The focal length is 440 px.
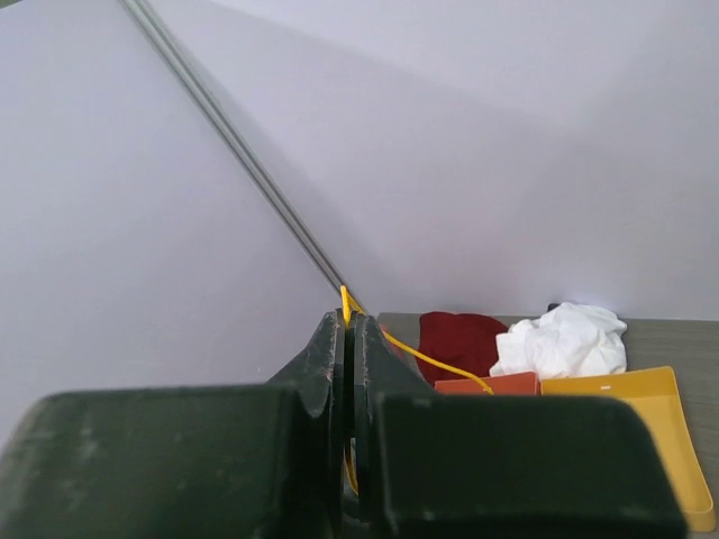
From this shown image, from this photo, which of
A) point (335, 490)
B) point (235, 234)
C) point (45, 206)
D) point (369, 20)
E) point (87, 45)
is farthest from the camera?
point (235, 234)

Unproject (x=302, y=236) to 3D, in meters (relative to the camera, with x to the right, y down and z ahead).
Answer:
(-0.140, -0.078, 1.058)

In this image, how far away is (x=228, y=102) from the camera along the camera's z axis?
2.887ft

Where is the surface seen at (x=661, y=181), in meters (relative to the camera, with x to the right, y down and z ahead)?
(0.408, -0.119, 0.592)

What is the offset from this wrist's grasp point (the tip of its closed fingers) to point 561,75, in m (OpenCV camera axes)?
(0.259, -0.266, 0.410)

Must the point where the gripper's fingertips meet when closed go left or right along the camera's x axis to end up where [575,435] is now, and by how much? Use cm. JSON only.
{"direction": "right", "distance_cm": 1.8}

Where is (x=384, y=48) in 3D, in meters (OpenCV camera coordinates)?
(0.035, -0.325, 0.646)

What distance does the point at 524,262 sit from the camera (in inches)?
31.98

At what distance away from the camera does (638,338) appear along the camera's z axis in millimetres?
748

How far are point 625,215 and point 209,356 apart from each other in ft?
2.581

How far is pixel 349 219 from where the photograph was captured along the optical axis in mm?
964

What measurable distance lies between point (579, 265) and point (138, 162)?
81.1 centimetres

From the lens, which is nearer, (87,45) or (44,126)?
(44,126)

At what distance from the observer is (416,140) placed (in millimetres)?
735

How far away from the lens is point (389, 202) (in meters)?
0.870

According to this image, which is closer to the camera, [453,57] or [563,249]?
[453,57]

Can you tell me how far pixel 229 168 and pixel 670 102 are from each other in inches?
30.45

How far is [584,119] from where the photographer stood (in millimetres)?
582

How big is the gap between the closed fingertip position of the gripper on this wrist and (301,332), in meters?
0.938

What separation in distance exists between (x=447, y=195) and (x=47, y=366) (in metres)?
0.719

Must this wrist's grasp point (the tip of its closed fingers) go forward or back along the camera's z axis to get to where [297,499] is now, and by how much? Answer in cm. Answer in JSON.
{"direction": "back", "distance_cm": 10.2}

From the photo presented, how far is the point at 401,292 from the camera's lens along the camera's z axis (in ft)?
3.518

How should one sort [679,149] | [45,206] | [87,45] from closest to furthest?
[679,149]
[45,206]
[87,45]

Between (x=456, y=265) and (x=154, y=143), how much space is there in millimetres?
636

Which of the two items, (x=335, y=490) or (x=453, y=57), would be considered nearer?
(x=335, y=490)

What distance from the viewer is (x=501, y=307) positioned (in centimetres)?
93.5

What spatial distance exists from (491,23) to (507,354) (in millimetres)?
542
